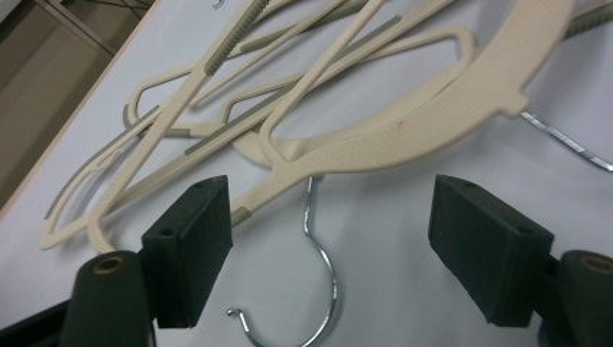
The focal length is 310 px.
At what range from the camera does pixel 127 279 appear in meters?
0.060

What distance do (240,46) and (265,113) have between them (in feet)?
0.285

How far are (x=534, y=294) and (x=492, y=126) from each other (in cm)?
8.1

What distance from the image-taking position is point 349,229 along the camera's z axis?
0.451 ft

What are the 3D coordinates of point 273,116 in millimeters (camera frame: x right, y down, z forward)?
(-19, -33, 180)

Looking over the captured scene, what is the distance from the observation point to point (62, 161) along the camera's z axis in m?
0.310

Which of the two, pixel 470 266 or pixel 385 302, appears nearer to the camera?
pixel 470 266

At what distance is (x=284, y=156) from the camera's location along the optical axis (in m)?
0.169

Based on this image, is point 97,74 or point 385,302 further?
point 97,74

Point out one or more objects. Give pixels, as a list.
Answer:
- wire hook (334, 289)

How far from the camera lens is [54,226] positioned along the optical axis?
24.2cm

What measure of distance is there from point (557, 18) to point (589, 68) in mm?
32

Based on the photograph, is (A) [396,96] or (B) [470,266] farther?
(A) [396,96]

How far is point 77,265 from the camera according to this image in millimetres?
219

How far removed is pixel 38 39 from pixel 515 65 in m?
1.594

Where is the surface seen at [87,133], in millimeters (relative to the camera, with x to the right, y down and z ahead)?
(-220, -40, 313)

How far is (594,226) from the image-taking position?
99 millimetres

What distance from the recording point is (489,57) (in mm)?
114
